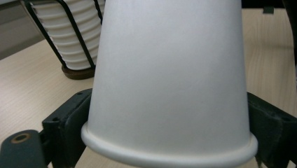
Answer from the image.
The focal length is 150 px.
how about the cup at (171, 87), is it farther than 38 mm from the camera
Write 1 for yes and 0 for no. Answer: 1
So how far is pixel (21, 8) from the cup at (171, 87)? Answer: 176.2 cm
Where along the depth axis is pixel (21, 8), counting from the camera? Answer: 128.0 cm
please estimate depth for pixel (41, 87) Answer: 27.0 cm
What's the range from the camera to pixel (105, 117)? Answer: 6.2 cm
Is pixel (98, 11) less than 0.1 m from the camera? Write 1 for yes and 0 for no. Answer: 0
